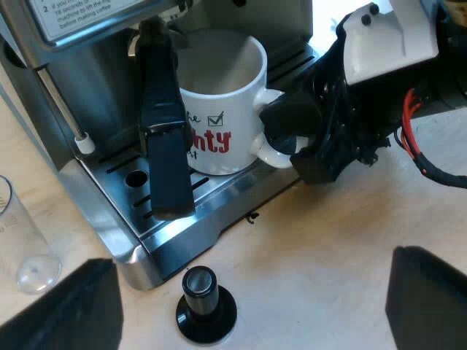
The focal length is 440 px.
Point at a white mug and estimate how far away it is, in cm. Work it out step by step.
Location: (222, 67)
Endpoints: (224, 30), (240, 170)
Apparent size = √((240 - 224)² + (170 - 30)²) = 141 px
True size ≈ 11.4 cm
Distance from the camera = focal length × true size / apparent size = 440 × 11.4 / 141 = 35.6 cm
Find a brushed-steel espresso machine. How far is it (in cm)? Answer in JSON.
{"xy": [74, 87], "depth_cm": 35.0}
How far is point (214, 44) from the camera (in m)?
0.349
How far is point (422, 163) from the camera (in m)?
0.232
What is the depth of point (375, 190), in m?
0.442
